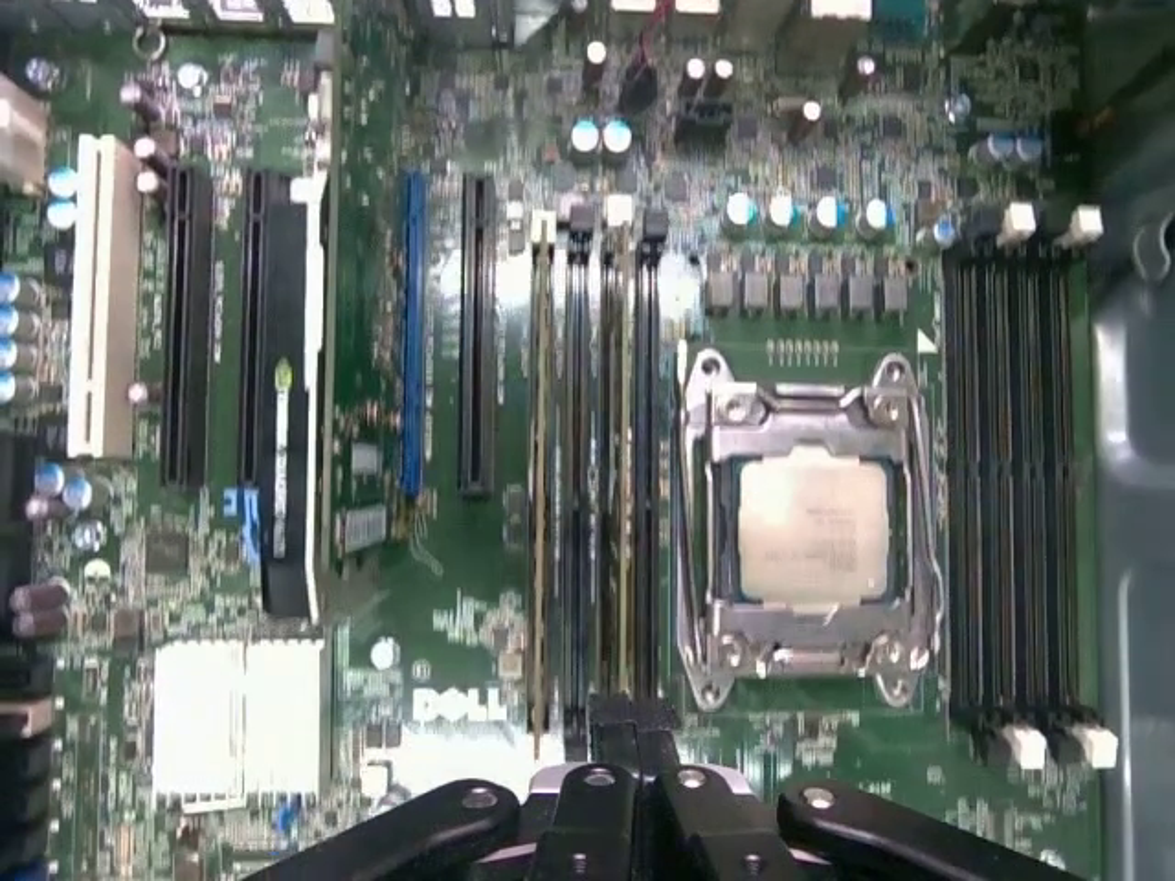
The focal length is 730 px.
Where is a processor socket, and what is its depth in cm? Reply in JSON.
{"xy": [805, 568], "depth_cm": 20.6}
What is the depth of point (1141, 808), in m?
0.208
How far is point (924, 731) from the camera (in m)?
0.213
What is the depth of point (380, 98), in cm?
16.7
